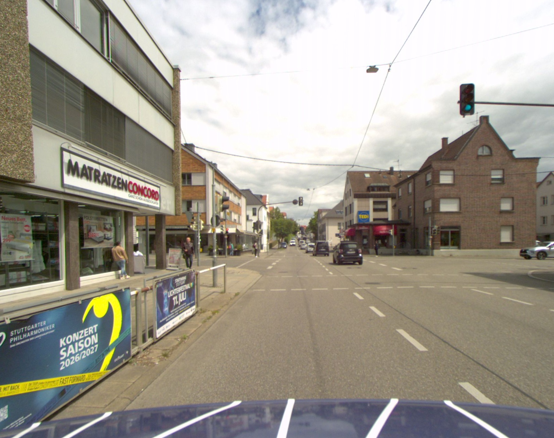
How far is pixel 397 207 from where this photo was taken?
4330cm

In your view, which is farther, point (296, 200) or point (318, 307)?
point (296, 200)

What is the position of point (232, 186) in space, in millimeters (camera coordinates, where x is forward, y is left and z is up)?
(43250, 5964, 4314)

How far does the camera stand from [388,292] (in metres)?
9.39

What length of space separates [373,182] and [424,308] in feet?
172

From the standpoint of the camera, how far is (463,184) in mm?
31101

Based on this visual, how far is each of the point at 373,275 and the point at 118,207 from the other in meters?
11.4

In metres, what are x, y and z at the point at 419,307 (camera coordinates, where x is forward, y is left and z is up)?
(7.22, -3.58, -2.19)

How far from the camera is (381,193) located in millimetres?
53595

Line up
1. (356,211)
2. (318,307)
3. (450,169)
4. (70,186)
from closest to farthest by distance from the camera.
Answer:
(318,307) < (70,186) < (450,169) < (356,211)

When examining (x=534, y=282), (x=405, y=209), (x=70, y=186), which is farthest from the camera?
(x=405, y=209)

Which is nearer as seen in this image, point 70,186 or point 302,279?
point 70,186

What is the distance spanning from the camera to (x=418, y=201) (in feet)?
118

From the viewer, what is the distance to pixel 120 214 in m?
12.8

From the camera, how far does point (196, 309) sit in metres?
6.54

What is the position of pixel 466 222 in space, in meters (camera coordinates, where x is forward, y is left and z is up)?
(30.77, -19.87, -0.38)

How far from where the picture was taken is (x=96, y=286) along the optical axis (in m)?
10.9

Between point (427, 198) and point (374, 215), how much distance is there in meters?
20.5

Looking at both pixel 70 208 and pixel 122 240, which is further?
pixel 122 240

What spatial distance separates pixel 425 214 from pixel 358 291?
2769 centimetres

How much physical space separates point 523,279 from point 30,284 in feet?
59.6

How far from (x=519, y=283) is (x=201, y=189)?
27675 mm

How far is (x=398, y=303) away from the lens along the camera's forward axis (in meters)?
7.76
